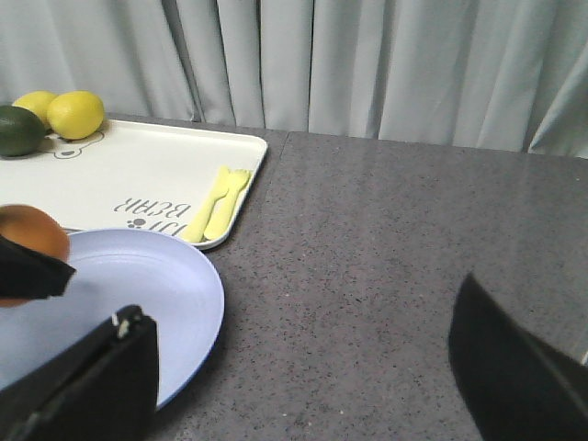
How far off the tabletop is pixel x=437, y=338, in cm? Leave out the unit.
0.0
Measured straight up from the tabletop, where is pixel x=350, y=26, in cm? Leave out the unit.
16.8
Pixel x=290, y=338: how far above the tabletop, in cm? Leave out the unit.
0.0
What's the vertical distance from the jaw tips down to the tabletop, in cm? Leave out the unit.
22.1
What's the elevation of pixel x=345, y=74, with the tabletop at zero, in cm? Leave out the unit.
10.1
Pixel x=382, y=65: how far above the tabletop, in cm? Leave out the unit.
11.7
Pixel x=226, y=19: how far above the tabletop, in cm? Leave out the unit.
17.1
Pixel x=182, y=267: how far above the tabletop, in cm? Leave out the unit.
1.7
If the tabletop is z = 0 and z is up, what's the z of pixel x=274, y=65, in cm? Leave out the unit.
10.9
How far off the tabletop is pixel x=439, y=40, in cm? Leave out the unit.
15.7
